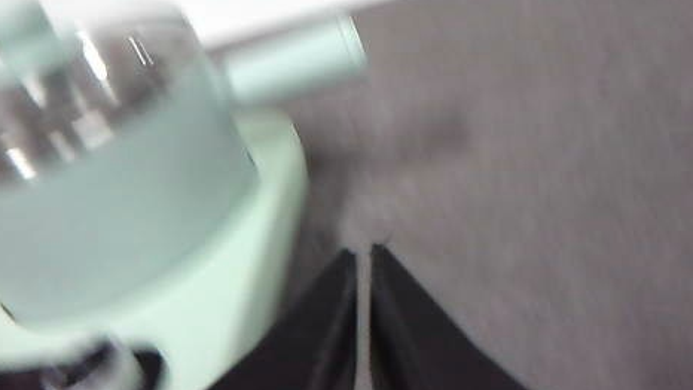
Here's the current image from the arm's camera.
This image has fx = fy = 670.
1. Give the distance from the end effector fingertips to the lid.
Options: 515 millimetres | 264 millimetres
264 millimetres
